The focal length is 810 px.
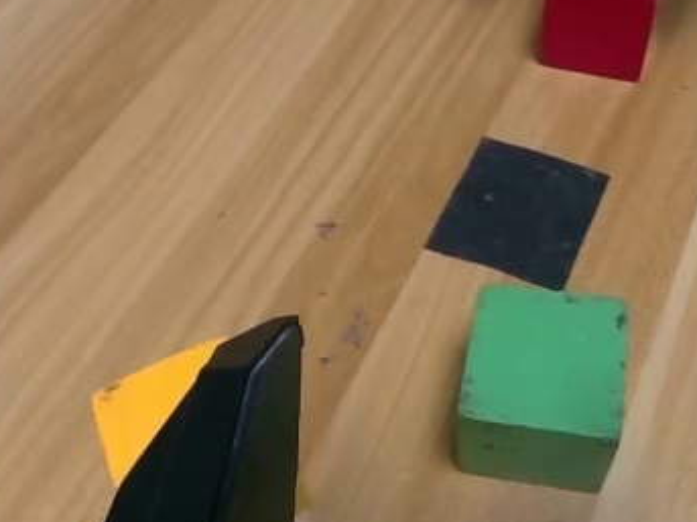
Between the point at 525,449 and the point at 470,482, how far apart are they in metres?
0.028

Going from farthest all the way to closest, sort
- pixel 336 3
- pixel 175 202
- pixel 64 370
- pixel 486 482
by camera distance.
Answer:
pixel 336 3 → pixel 175 202 → pixel 64 370 → pixel 486 482

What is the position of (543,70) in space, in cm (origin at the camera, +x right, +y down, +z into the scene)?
(7.7, -7.5, 31.3)

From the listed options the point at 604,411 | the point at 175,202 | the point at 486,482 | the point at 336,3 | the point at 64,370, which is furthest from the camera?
the point at 336,3

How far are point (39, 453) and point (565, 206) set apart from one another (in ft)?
0.609

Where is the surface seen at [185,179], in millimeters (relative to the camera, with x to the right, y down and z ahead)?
(-59, -30, 302)

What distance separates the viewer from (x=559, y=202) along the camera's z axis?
276 mm

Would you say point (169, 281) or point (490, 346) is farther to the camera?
point (169, 281)

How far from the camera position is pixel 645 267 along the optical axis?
0.257 m

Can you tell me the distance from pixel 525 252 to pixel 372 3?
0.471 feet

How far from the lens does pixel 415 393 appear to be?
0.794ft

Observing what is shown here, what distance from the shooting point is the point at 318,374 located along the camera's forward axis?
0.819 feet

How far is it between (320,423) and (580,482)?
3.05 inches

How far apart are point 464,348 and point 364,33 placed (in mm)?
153

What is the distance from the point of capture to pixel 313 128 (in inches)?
12.20

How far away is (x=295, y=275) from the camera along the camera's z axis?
272mm

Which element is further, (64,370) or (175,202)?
(175,202)

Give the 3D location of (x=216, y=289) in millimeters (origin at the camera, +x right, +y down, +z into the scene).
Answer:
(-43, 9, 273)

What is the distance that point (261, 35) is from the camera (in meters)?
0.344

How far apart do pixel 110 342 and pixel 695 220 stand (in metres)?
0.198

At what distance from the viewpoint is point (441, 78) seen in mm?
318

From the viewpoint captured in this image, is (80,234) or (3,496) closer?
(3,496)

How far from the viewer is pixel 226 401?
0.096 meters
